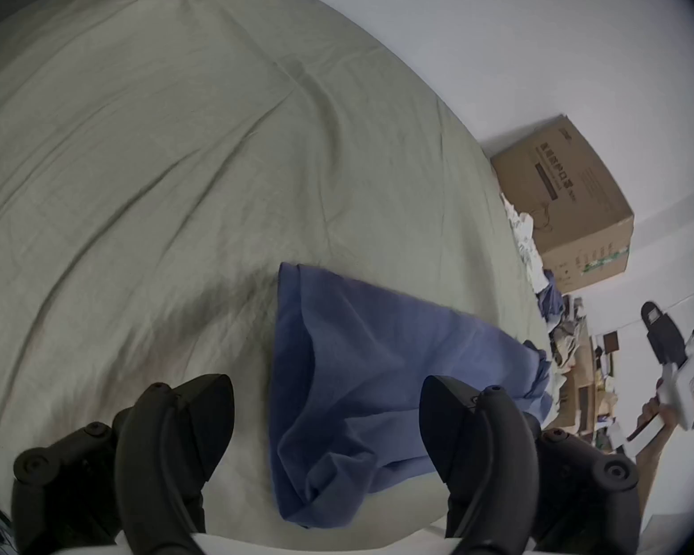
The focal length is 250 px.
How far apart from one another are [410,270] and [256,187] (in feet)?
0.529

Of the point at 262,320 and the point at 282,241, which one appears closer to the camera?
the point at 262,320

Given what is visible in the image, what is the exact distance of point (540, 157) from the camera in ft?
2.751

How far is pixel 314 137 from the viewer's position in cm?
21.3

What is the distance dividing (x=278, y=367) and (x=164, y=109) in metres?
0.192

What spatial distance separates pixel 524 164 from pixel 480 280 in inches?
37.75

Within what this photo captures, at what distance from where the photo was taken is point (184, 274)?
11.3cm

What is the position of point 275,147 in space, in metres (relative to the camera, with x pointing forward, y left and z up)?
(0.178, 0.056, 0.104)

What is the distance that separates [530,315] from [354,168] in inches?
26.54

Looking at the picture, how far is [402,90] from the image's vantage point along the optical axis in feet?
1.549

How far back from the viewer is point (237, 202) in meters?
0.145

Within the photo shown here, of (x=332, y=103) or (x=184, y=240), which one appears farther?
(x=332, y=103)

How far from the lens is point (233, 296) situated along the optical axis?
128mm

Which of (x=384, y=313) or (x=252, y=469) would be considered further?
(x=384, y=313)

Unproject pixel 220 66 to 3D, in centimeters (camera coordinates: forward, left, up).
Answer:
(16.3, 11.7, 20.1)

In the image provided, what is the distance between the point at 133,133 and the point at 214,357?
0.491ft

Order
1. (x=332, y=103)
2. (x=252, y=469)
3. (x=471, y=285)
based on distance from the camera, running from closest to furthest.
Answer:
1. (x=252, y=469)
2. (x=332, y=103)
3. (x=471, y=285)

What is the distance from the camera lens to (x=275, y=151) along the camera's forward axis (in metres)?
0.177

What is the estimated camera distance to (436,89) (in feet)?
2.649

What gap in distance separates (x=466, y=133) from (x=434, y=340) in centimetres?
95.3

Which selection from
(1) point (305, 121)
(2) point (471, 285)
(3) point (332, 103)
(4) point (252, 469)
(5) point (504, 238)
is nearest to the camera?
(4) point (252, 469)

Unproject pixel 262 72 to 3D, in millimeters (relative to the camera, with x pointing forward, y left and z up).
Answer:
(196, 85, 215)

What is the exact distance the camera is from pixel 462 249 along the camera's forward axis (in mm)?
357
